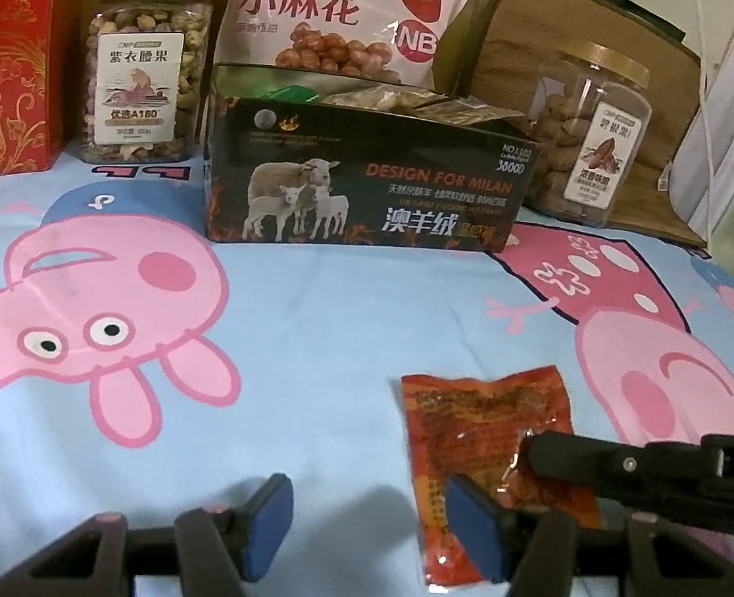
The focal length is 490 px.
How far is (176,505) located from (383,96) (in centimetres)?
28.5

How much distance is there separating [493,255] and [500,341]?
0.323ft

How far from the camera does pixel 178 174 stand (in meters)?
0.330

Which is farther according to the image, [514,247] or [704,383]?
[514,247]

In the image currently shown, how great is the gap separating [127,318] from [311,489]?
0.371 feet

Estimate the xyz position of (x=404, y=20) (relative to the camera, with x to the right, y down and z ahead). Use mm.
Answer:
(30, -245, 378)

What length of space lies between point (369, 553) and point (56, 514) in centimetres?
10.4

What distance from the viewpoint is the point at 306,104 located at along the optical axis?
23.2 cm

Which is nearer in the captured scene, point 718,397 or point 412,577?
point 412,577

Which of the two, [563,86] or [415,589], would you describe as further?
[563,86]

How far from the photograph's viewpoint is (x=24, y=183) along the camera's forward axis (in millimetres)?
283

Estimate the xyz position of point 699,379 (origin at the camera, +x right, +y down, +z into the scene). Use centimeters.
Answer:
(22.6, 4.7, 27.5)

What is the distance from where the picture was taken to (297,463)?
0.163 m

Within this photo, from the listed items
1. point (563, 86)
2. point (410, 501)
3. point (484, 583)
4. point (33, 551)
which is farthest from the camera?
point (563, 86)

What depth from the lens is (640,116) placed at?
1.219ft

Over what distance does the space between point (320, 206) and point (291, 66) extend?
0.449 feet

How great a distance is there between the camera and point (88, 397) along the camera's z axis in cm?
16.1

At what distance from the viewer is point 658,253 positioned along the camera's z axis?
440mm

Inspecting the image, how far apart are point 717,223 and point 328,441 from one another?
0.673 meters

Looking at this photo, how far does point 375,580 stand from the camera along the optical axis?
13.5 cm

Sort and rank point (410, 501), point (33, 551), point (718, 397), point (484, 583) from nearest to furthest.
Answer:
point (33, 551) < point (484, 583) < point (410, 501) < point (718, 397)

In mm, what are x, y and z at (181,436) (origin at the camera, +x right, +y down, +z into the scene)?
(-66, 47, 160)

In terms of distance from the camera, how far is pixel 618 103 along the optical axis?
0.362 metres
